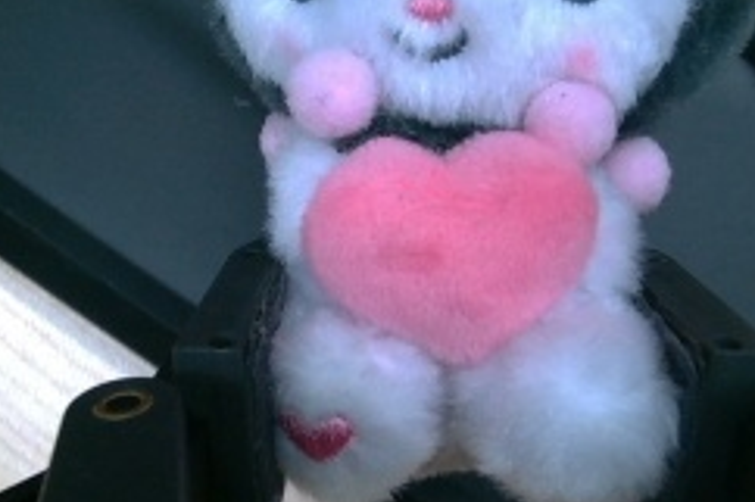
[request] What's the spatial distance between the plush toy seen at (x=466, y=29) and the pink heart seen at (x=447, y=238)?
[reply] The estimated distance from the pink heart seen at (x=447, y=238) to the plush toy seen at (x=466, y=29) is 0.8 inches.
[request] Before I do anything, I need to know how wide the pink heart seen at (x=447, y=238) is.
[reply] The breadth of the pink heart seen at (x=447, y=238) is about 1.0 inches.
